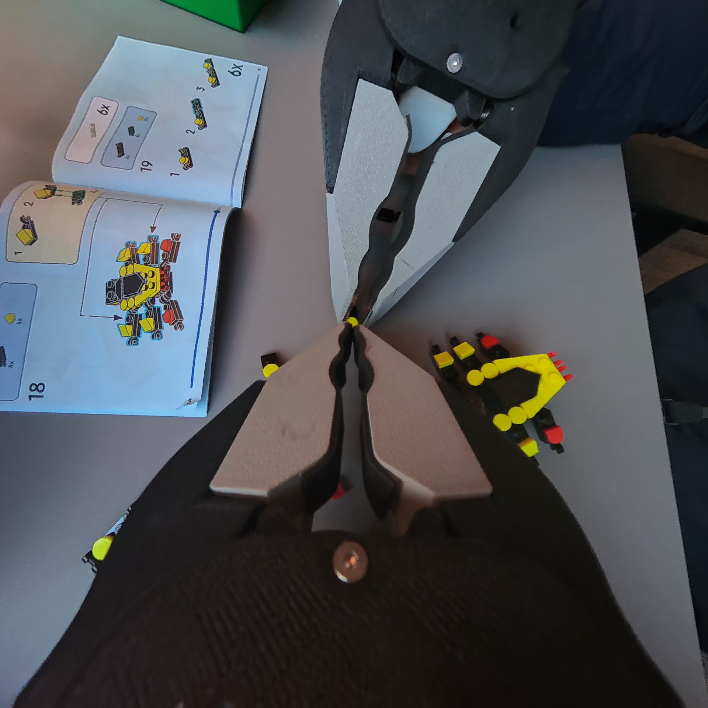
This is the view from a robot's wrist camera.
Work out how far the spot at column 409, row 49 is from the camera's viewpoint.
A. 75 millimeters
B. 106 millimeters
B. 106 millimeters
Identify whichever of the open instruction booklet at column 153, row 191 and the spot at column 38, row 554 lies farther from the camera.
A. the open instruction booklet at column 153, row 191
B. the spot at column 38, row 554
A. the open instruction booklet at column 153, row 191
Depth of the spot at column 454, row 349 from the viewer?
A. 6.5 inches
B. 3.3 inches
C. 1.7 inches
A. 6.5 inches
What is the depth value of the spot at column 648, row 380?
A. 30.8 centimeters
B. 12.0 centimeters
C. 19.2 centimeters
C. 19.2 centimeters
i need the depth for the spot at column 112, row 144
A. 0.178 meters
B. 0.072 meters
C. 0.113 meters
A. 0.178 meters
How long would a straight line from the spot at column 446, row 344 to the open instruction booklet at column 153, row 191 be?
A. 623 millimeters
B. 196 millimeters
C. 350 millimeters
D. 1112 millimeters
B. 196 millimeters
